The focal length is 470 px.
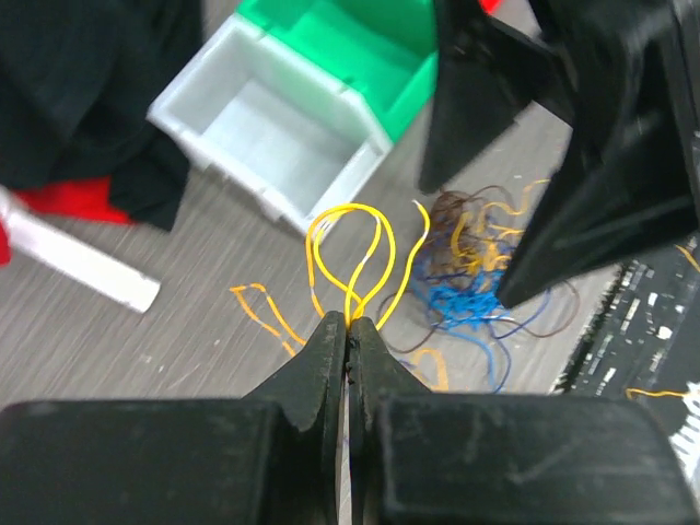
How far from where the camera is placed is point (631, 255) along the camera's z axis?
7.28 inches

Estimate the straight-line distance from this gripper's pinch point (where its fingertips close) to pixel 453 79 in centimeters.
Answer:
14.5

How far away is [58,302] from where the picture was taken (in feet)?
1.460

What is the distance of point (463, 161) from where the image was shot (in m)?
0.263

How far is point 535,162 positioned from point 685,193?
1.102 feet

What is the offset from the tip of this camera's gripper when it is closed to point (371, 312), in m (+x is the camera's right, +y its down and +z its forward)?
(0.022, 0.028, 0.298)

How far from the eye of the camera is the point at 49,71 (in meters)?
0.201

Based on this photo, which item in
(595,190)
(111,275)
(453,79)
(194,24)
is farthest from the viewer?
(194,24)

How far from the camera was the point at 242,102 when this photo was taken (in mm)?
486

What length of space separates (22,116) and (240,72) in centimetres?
21.5

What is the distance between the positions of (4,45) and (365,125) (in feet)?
0.922

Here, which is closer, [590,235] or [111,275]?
[590,235]

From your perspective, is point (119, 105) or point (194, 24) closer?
point (119, 105)

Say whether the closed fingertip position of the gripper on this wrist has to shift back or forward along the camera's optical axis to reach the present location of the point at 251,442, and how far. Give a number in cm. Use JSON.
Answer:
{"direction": "back", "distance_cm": 11.5}

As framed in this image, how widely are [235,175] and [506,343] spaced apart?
0.289 metres

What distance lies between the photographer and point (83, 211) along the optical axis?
0.451 metres

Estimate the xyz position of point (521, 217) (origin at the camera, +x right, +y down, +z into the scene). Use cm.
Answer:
(17.0, -4.5, 46.7)

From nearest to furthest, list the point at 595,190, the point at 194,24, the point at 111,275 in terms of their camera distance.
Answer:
1. the point at 595,190
2. the point at 111,275
3. the point at 194,24

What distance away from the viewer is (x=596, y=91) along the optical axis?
13.6 cm

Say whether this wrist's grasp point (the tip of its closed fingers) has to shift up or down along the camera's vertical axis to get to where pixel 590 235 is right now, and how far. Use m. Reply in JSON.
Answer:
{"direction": "up", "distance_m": 0.029}

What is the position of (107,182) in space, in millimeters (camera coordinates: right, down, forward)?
(-232, -77, 453)

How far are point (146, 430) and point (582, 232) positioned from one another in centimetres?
17.9

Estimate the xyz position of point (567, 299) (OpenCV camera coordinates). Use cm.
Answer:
(20.9, 3.5, 45.2)

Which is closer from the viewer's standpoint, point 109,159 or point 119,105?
point 119,105

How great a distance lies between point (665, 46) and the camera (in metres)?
0.118

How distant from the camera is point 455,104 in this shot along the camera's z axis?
0.239 meters

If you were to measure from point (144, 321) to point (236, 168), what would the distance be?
0.567 feet
